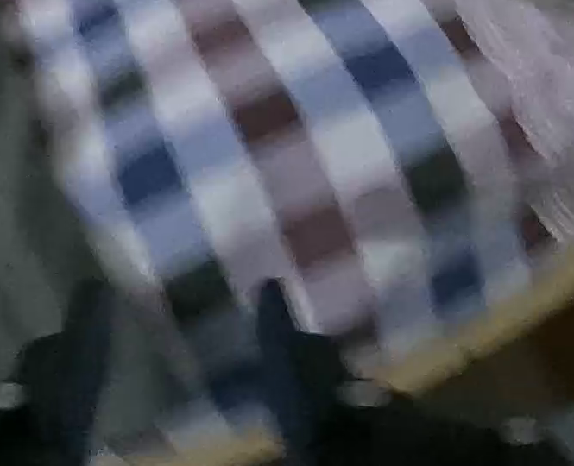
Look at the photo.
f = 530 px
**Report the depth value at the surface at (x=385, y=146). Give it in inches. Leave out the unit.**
7.4

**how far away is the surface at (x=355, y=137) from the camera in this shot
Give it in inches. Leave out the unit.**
7.5

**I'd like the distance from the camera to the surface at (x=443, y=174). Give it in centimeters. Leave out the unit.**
18.5

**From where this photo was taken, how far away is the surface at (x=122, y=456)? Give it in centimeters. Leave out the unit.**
17.2

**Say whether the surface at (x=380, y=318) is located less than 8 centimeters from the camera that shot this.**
No.

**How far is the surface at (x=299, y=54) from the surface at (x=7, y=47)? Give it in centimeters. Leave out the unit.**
14.5

